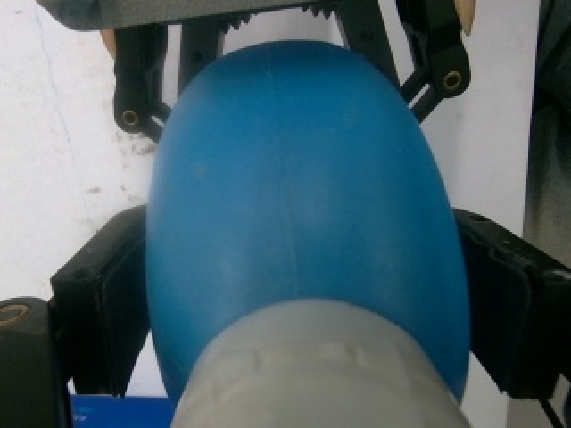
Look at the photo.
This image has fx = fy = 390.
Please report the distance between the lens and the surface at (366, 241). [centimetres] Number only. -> 6.6
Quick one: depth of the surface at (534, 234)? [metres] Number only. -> 0.374
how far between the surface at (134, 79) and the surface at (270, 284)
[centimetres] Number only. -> 7.7
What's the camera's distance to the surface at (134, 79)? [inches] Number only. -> 4.2
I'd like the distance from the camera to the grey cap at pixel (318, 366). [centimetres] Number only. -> 5.0
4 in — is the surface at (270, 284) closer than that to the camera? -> yes
